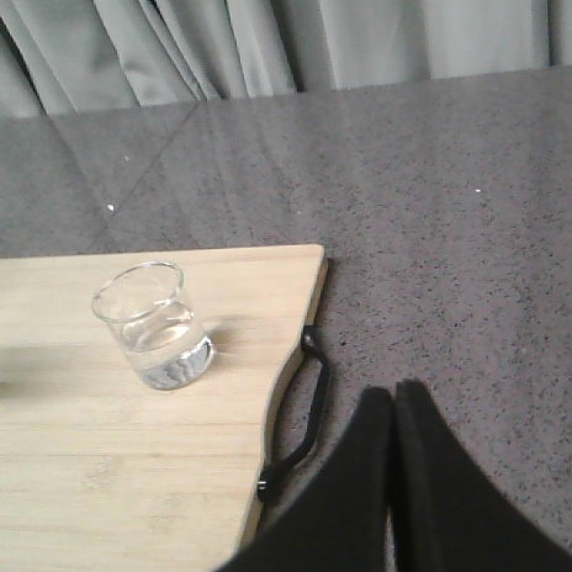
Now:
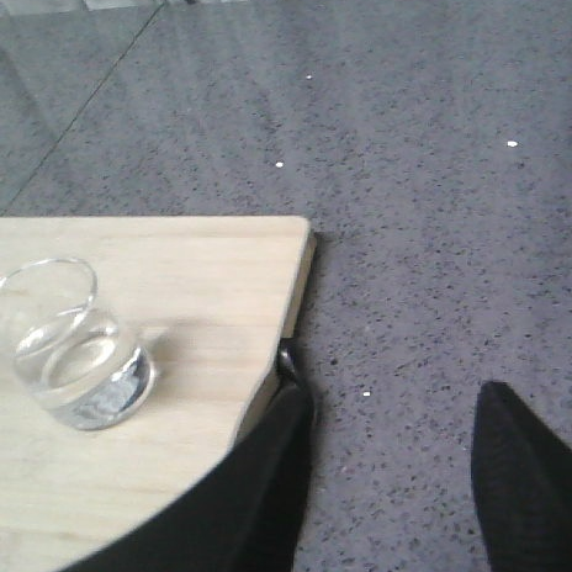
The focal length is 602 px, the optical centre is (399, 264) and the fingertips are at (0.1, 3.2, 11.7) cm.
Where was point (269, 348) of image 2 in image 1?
[296, 331]
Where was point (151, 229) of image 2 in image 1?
[203, 258]
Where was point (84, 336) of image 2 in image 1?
[165, 323]
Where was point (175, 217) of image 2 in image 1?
[221, 249]
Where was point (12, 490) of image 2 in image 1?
[113, 430]
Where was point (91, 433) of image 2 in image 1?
[168, 391]
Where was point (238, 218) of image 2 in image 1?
[270, 247]
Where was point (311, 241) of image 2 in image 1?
[325, 262]
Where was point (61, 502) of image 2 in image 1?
[150, 435]
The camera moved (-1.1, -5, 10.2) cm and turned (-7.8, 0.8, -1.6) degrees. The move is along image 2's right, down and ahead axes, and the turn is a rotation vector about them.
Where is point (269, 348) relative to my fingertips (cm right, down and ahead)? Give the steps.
Same point in image 1: (296, 331)
Lens distortion: small
Corrected for the turn = (296, 331) rotated by (7.8, -0.8, 1.6) degrees = (287, 246)
Shift in y = 246 − 348 = -102 px
Pixels from centre = 246 − 264 = -18 px
Depth = (focal length × move down − pixels from centre × move ahead) ÷ shift = (602 × (-5) − (-18) × 10.2) ÷ (-102) = (-3010 − (-183.6)) ÷ (-102) = -2826.4 ÷ (-102) = 27.7 cm
Right of the camera = (x − centre x) × depth ÷ focal length = (269 − 399) × 27.7 ÷ 602 = -6.0 cm
Down from the camera = (y − centre y) × depth ÷ focal length = (348 − 264) × 27.7 ÷ 602 = 3.9 cm
Offset = (right, down, depth) − fingertips = (-6.0, 3.9, 27.7) − (0.1, 3.2, 11.7) = (-6.1, 0.7, 16.0) cm
Would closing now pinch that exact spot? no
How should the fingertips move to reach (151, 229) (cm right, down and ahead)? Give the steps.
Same point in image 1: (203, 258)
Lens distortion: small
Corrected for the turn = (203, 258) rotated by (7.8, -0.8, 1.6) degrees = (193, 169)
Shift in y = 169 − 229 = -60 px
Pixels from centre = 169 − 264 = -95 px
Depth = (focal length × move down − pixels from centre × move ahead) ÷ shift = (602 × (-5) − (-95) × 10.2) ÷ (-60) = (-3010 − (-969)) ÷ (-60) = -2041 ÷ (-60) = 34.0 cm
Right of the camera = (x − centre x) × depth ÷ focal length = (151 − 399) × 34.0 ÷ 602 = -14.0 cm
Down from the camera = (y − centre y) × depth ÷ focal length = (229 − 264) × 34.0 ÷ 602 = -2.0 cm
Offset = (right, down, depth) − fingertips = (-14.0, -2.0, 34.0) − (0.1, 3.2, 11.7) = (-14.1, -5.2, 22.3) cm
Would closing now pinch that exact spot? no
